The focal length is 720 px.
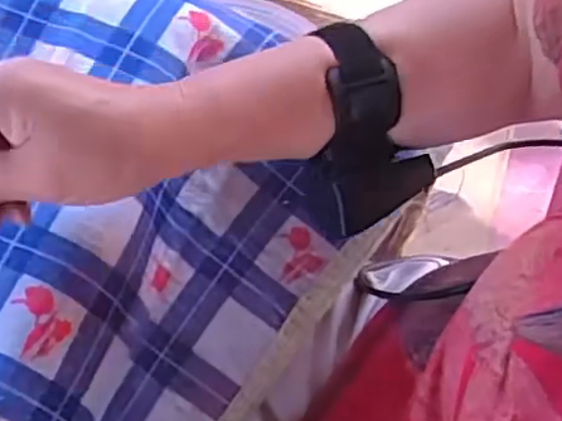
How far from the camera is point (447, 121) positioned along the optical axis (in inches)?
14.84

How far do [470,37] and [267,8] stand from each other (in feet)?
1.41

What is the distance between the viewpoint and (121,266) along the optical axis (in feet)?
1.24

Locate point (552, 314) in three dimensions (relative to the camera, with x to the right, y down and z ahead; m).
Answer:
(0.090, 0.035, 0.246)

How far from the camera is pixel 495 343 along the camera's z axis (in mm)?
287

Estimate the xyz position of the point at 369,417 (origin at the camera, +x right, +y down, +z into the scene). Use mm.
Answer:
(49, 115, 402)

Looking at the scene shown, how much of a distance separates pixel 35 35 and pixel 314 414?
0.895 ft

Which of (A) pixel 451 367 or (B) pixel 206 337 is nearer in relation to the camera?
(A) pixel 451 367

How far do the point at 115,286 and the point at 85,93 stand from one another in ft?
0.37

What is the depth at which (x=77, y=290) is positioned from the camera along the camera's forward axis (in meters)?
0.36

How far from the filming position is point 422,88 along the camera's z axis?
36.4 centimetres

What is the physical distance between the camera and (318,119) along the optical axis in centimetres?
34.3

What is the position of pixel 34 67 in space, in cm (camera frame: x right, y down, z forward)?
(-10.7, -6.2, 30.9)

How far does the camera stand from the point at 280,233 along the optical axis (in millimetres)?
441

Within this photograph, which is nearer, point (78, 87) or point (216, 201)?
point (78, 87)

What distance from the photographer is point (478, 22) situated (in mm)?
369

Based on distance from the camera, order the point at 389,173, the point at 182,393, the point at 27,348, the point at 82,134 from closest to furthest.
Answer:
the point at 82,134, the point at 27,348, the point at 389,173, the point at 182,393

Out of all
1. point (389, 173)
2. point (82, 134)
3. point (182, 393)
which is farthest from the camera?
point (182, 393)

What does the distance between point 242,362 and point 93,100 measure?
0.642 ft

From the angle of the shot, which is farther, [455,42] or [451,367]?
[455,42]

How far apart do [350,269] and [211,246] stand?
87 millimetres

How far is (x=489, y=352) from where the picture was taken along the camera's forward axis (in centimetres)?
28.8

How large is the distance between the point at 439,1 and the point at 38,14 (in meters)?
0.23
